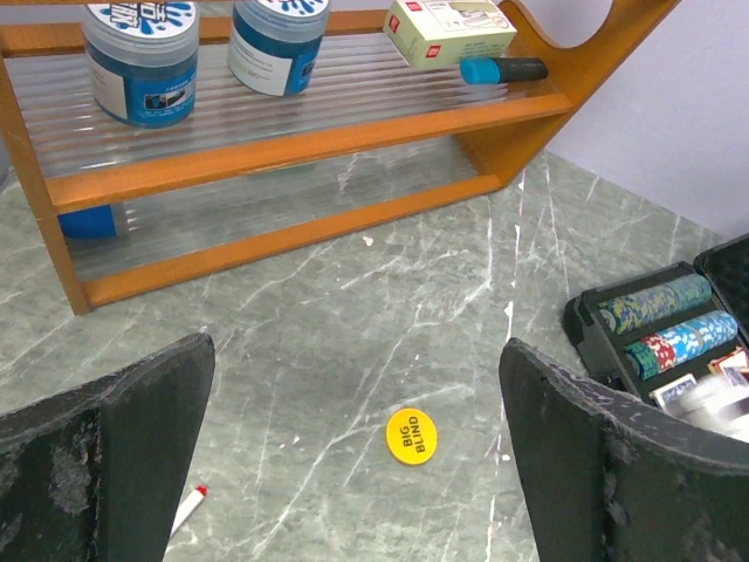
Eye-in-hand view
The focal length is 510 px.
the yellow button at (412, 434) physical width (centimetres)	5
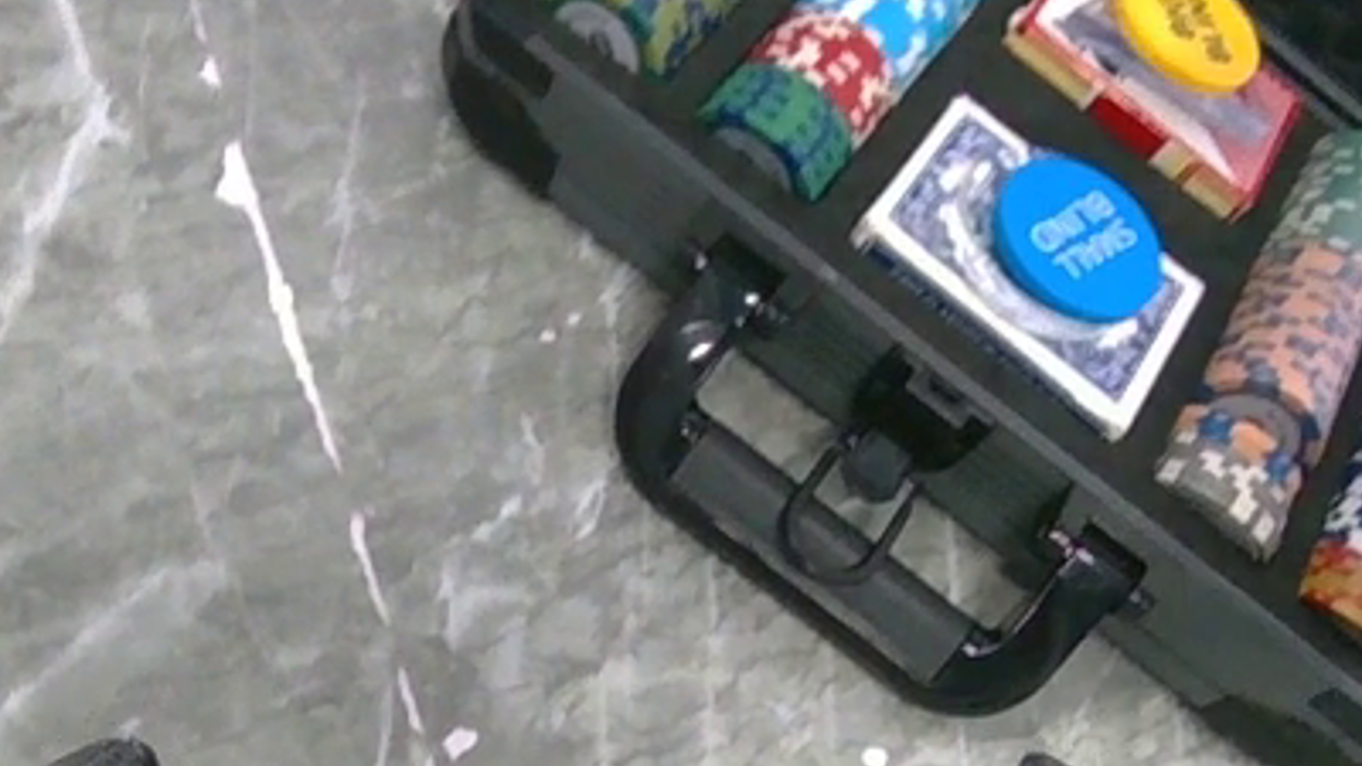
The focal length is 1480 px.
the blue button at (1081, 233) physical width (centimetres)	5
